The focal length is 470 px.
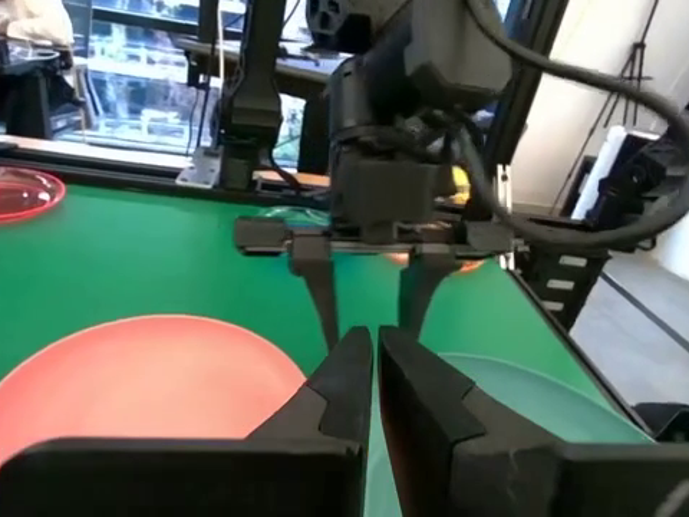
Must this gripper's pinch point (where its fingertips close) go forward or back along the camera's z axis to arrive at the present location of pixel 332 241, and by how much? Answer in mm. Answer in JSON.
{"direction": "forward", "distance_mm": 204}

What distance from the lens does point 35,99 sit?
196.1 centimetres

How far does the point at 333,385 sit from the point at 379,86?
9.93 inches

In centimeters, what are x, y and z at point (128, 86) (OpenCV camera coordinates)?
(-142.7, -113.1, 300.5)

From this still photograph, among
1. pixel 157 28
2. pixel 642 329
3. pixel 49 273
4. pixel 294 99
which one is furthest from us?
pixel 157 28

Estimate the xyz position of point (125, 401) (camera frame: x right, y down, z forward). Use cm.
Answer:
(-15.4, 10.1, 31.9)

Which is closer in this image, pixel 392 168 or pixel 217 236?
pixel 392 168

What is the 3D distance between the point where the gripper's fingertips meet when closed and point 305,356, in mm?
307

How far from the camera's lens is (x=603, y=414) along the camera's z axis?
1.165ft

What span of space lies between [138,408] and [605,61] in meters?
3.955

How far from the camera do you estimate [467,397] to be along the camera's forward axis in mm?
70

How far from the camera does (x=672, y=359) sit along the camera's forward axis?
7.375ft

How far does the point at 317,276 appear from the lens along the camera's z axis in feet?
1.005

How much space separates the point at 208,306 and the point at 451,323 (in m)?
0.251

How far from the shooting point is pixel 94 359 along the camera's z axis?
33.0cm

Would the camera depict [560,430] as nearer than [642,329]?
Yes

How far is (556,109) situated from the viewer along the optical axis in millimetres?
3491

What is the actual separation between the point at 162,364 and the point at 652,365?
7.952ft

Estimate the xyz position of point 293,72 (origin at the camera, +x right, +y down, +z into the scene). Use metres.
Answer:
(-0.108, -0.388, 0.970)

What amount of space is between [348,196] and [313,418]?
0.246 meters

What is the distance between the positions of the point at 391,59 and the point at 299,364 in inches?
9.85

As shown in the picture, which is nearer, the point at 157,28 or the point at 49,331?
the point at 49,331

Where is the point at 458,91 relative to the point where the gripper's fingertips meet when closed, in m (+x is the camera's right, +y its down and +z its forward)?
(0.054, -0.109, 0.140)

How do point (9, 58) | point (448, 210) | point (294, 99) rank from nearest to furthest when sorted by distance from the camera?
point (448, 210), point (294, 99), point (9, 58)

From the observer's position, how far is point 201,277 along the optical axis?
48.5cm

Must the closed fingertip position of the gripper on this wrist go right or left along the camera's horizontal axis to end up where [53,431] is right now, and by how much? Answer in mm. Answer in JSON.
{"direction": "left", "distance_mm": 190}

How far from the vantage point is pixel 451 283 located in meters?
0.575
